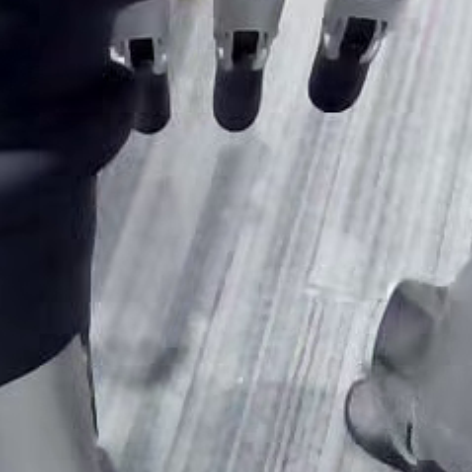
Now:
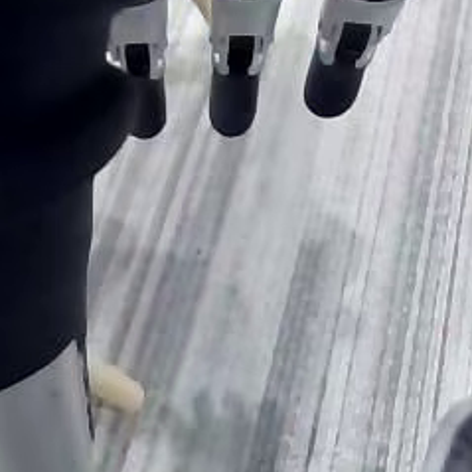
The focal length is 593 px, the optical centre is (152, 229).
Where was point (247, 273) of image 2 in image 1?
[181, 169]
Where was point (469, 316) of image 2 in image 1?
[337, 210]
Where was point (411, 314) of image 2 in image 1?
[299, 206]
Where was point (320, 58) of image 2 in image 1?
on the gripper
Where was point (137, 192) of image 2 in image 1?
hidden
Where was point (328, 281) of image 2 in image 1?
[242, 179]
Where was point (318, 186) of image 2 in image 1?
hidden
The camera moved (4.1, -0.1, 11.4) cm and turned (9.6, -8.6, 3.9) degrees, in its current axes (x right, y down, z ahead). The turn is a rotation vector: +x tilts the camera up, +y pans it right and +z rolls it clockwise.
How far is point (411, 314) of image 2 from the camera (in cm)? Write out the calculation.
Match in image 1: (299, 206)
Lens distortion: small
Corrected for the turn = (299, 206) rotated by (-9.6, 8.6, -3.9) degrees = (401, 294)
Shift in y = 294 - 314 = -20 px
Pixels from centre = 294 - 229 = 65 px
Depth = (focal length * move down - pixels from centre * move ahead) / shift = (593 * (-0.1) - 65 * 11.4) / (-20) = (-59.3 - 741) / (-20) = -800.3 / (-20) = 40.0 cm
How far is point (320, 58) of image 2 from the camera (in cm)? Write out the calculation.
Match in image 1: it moves with the camera, so can't triangulate
Depth ~ 15.2 cm
